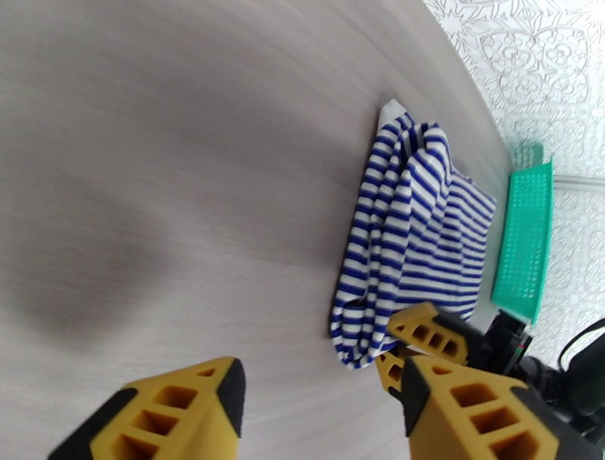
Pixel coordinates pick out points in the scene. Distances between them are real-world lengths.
The straight-line distance between the spot at pixel (63, 341) and the spot at pixel (475, 358) is 210 millimeters.
The straight-line distance between the spot at pixel (302, 244) and the spot at pixel (190, 332) is 73 millimeters.
The straight-line distance between the spot at pixel (250, 118) and the spot at pixel (387, 171) is 99 millimeters.
